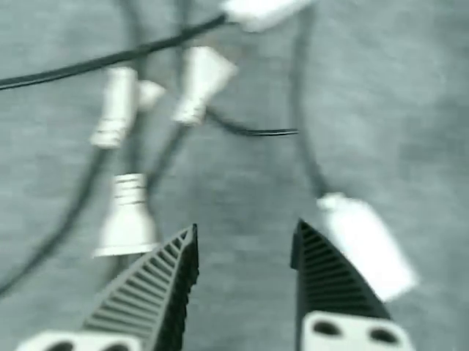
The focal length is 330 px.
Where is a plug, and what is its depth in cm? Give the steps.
Pixel: (129, 232)
Opposite edges: (123, 176), (127, 254)
Span in the image = sqrt((127 - 123)^2 + (254 - 176)^2) = 78 px
Physical span: about 3.4 cm
Depth = focal length * physical span / span in the image = 330 * 3.4 / 78 = 14.4 cm
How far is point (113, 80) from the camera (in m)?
0.148
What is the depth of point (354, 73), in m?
0.164
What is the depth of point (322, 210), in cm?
16.2
